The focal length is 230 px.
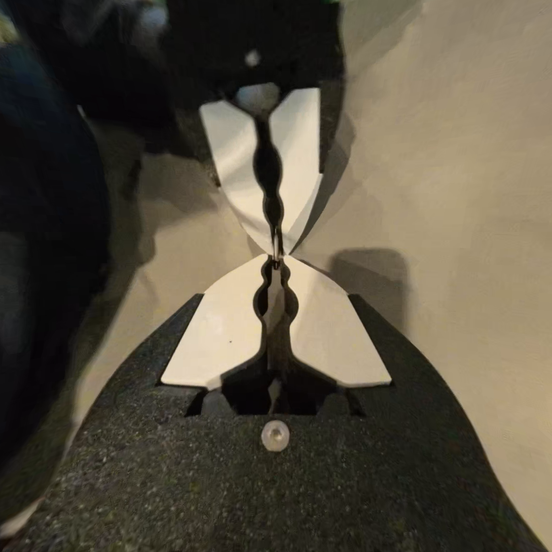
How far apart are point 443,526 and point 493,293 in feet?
0.468

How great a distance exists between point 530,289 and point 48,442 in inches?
12.19

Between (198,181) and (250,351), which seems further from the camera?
(198,181)

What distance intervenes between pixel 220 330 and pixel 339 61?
13.8 cm

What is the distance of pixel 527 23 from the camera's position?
0.644 feet

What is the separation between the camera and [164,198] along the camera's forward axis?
0.683 ft

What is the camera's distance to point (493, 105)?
6.95 inches

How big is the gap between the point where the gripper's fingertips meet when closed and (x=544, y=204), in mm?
172

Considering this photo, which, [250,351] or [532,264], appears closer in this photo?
[250,351]

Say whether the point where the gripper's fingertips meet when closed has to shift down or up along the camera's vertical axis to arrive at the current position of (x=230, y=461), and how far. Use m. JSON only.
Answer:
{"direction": "down", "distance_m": 0.046}

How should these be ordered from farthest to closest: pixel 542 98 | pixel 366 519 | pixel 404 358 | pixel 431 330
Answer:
1. pixel 542 98
2. pixel 431 330
3. pixel 404 358
4. pixel 366 519

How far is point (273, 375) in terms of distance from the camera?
0.462 ft

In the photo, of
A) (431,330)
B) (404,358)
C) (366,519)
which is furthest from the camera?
(431,330)

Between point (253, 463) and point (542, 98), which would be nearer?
point (253, 463)

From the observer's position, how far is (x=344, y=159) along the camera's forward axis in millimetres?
186

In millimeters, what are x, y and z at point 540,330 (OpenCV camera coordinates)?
(142, 29, 125)

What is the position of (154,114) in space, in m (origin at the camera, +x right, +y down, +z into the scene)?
(-0.120, -0.159, 0.228)

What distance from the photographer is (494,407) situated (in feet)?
0.386

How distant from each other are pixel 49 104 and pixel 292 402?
0.814 ft

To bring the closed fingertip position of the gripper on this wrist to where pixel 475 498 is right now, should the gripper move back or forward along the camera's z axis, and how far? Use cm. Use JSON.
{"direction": "back", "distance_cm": 10.1}

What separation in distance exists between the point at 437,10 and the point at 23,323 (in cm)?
41.8

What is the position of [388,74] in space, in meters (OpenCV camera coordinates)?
(0.101, -0.181, 0.208)

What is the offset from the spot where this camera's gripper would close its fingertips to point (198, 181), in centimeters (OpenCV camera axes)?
(-6.9, -7.4, 6.5)

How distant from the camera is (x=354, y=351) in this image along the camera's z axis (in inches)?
2.80

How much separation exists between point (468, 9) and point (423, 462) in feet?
1.197

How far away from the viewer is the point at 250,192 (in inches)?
5.41

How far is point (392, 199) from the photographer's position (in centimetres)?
16.7
